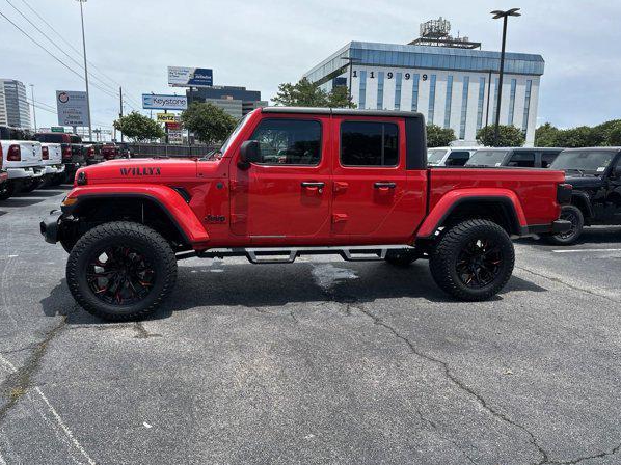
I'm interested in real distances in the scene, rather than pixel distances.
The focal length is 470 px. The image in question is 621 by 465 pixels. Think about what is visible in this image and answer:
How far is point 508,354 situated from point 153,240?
3249 mm

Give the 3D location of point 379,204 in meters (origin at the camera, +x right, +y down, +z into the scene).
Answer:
(0.72, -0.29, 4.92)

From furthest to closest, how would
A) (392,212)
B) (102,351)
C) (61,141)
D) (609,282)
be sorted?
(61,141) > (609,282) > (392,212) > (102,351)

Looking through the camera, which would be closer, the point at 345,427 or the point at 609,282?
the point at 345,427

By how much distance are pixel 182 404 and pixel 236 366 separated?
592 millimetres

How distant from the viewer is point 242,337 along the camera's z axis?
4.11 meters

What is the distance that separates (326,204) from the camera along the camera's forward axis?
4.80 meters

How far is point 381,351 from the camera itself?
3.88m

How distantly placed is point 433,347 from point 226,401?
1.83 metres

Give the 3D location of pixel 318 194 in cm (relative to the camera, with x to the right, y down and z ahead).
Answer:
(8, -38, 475)

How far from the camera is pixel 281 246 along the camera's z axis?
16.0 ft

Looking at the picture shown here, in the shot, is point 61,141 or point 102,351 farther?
point 61,141

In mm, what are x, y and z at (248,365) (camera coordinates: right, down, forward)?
(-467, 1008, 3578)

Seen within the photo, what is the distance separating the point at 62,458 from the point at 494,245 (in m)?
4.43

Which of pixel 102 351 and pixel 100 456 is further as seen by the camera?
pixel 102 351

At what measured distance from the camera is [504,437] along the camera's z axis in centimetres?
275

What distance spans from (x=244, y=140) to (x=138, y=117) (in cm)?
5278

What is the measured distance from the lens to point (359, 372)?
11.5 ft

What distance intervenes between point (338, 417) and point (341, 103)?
34.7m

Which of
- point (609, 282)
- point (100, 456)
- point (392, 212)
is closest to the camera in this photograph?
point (100, 456)

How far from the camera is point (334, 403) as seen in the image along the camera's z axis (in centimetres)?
308

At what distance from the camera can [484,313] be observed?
4869 millimetres

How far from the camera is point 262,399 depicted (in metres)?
3.11
